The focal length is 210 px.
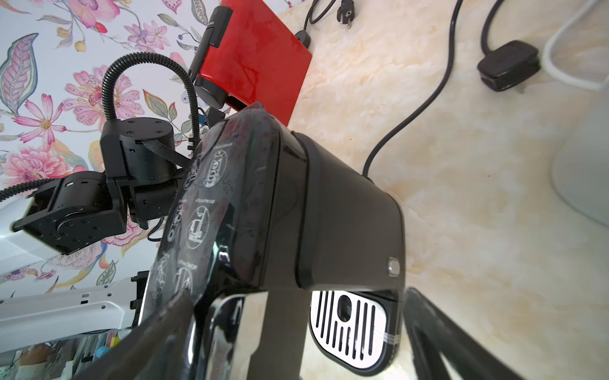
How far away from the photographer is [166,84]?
637 mm

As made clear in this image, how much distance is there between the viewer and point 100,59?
1.738ft

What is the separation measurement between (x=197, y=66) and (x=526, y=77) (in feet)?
1.468

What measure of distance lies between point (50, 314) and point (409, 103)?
585 mm

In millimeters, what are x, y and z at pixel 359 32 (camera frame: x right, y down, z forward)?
(123, -277, 421)

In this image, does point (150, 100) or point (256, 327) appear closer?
point (256, 327)

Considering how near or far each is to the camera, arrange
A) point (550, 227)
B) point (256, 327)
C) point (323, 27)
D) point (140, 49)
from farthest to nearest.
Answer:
point (140, 49)
point (323, 27)
point (550, 227)
point (256, 327)

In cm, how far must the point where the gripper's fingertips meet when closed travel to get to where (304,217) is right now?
4.8

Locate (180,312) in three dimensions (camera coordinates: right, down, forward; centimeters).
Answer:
(-4.7, 4.8, 8.4)

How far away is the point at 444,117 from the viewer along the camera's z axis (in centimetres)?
27.7

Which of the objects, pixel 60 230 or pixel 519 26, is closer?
pixel 60 230

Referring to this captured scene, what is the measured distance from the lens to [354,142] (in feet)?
1.163

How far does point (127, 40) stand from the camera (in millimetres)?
556

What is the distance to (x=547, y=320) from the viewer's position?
7.12 inches

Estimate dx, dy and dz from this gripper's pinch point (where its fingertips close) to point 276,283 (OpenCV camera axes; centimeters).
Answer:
(-1.2, -0.1, 1.7)

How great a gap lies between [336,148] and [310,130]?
8.1 centimetres

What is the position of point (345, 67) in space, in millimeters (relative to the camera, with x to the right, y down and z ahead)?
(95, -210, 418)

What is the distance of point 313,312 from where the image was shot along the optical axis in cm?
29.0

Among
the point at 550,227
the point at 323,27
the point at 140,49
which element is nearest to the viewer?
the point at 550,227

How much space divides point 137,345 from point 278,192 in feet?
0.252

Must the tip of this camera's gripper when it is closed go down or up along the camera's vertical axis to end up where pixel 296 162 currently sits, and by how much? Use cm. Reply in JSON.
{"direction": "up", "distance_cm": 6.2}

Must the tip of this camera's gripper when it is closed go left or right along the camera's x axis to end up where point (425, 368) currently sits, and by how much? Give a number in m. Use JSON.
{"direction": "right", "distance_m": 0.049}

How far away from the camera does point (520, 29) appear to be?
251 mm

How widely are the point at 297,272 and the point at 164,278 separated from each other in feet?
0.251

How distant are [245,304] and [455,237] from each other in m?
0.242

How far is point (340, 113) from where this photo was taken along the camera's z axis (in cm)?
39.3

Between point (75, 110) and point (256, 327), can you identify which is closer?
point (256, 327)
